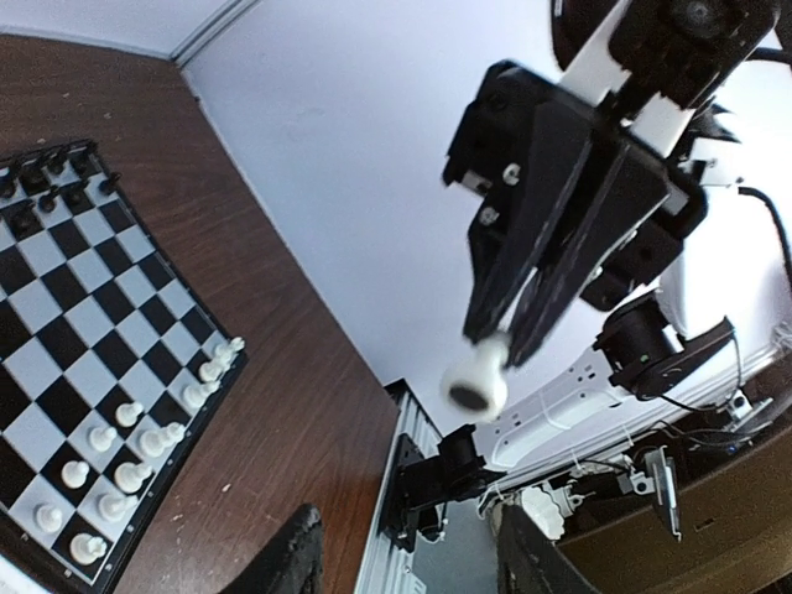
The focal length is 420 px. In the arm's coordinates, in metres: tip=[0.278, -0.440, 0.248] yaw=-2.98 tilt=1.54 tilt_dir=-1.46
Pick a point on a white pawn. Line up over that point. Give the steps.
White pawn: at (87, 547)
Going straight down, the gripper lands at: (84, 591)
Gap right in the image: about -0.016 m
Gap up in the image: about 0.020 m
Image right, in the arm's axes = (cos(yaw), sin(yaw)) = (cos(-2.98), sin(-2.98)) = (-0.987, -0.161)
Image up, in the arm's axes = (-sin(yaw), cos(yaw)) = (0.161, -0.987)
Move = gap right * image right + gap up * image up = -0.016 * (-0.987, -0.161) + 0.020 * (0.161, -0.987) = (0.019, -0.017) m
New position = tip + move = (0.278, -0.440) + (0.019, -0.017) = (0.297, -0.457) m
Length of the move = sqrt(0.019^2 + (-0.017)^2) = 0.025 m
Lined up to begin with (within 0.02 m)? 0.025 >= 0.02, so no
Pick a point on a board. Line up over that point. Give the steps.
Board: at (105, 328)
Going straight down, the gripper lands at: (84, 591)
Gap right in the image: about -0.094 m (measured in the arm's xy plane; from this camera angle, the point appears right of the landing spot)
Gap up in the image: about 0.159 m
Image right, in the arm's axes = (cos(yaw), sin(yaw)) = (cos(-2.98), sin(-2.98)) = (-0.987, -0.161)
Image up, in the arm's axes = (-sin(yaw), cos(yaw)) = (0.161, -0.987)
Move = gap right * image right + gap up * image up = -0.094 * (-0.987, -0.161) + 0.159 * (0.161, -0.987) = (0.118, -0.142) m
New position = tip + move = (0.278, -0.440) + (0.118, -0.142) = (0.396, -0.582) m
Length of the move = sqrt(0.118^2 + (-0.142)^2) = 0.185 m
Lined up to begin with (within 0.02 m)? 0.185 >= 0.02, so no
